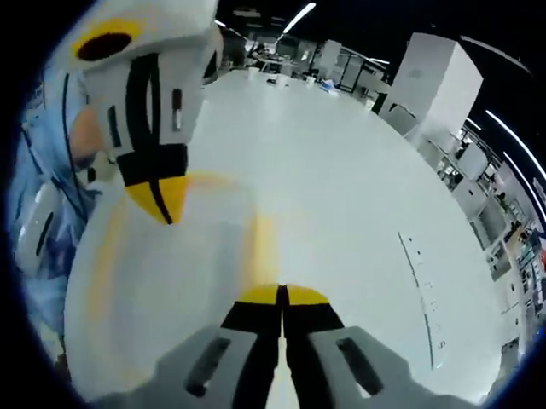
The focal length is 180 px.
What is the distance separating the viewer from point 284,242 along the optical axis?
0.23 metres

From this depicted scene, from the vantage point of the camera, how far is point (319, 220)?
0.27 meters

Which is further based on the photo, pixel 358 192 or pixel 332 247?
pixel 358 192

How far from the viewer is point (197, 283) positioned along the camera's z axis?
0.558 feet

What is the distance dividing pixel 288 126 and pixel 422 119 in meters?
2.56

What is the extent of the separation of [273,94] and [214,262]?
2.684 ft

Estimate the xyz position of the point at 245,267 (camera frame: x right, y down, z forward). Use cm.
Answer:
(-4.4, 7.1, 19.8)

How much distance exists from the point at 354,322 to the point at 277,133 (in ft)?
1.44

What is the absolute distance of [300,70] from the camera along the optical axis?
14.556 ft

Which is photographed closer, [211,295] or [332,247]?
[211,295]

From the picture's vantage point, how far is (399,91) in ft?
6.95

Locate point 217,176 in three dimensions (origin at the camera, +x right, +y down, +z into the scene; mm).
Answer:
(-110, -51, 286)

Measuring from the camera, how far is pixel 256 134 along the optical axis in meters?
0.41

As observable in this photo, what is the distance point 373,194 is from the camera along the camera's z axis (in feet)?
1.18

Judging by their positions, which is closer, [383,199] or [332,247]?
[332,247]

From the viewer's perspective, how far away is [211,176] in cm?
28.2

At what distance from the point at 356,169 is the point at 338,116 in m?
0.45

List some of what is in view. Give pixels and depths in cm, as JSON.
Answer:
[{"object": "lid", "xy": [171, 281], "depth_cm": 16.1}, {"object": "yellow latch", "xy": [263, 239], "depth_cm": 23.0}, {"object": "white table", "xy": [341, 170], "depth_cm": 38.9}]
